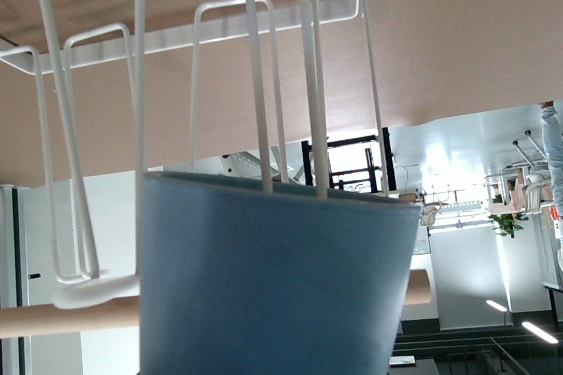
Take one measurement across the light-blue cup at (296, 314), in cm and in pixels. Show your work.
Real size ≈ 6.3 cm
Edge pixels: (141, 307), (398, 320)
Apparent size = √((398 − 141)² + (320 − 307)²) = 257 px
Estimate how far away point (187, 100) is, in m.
0.39
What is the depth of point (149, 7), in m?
0.24
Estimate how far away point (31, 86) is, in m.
0.33
